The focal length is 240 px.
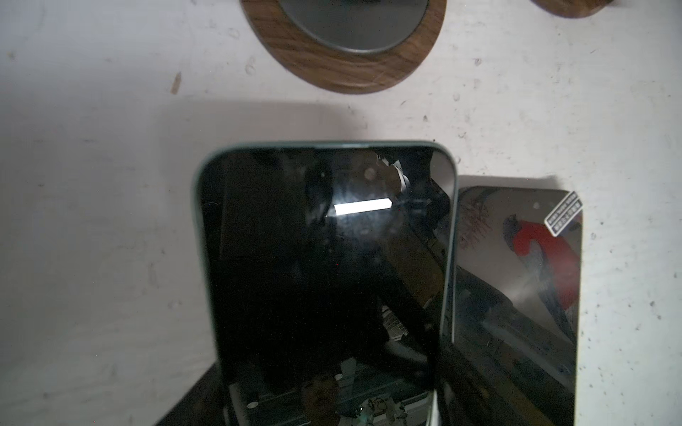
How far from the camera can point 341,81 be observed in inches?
4.05

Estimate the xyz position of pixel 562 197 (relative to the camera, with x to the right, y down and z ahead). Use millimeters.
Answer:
(109, -5, 117)

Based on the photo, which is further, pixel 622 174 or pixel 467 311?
pixel 622 174

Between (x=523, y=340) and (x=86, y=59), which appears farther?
(x=523, y=340)

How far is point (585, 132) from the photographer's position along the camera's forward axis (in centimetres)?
13.5

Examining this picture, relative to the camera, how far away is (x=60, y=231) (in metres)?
0.09

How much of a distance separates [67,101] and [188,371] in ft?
0.34

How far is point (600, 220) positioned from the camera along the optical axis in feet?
0.45

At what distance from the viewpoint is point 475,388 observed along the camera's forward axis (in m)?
0.07

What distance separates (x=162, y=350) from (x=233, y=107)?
0.09m

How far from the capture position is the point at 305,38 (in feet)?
0.32

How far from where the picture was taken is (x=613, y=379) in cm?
13.7

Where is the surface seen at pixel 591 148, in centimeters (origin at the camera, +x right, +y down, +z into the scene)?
(14.3, -3.1, 13.5)

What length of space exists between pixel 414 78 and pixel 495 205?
68 millimetres

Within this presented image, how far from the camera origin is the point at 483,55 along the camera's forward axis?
121 millimetres

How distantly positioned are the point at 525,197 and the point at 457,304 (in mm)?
58

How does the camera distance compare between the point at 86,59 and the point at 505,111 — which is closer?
the point at 86,59
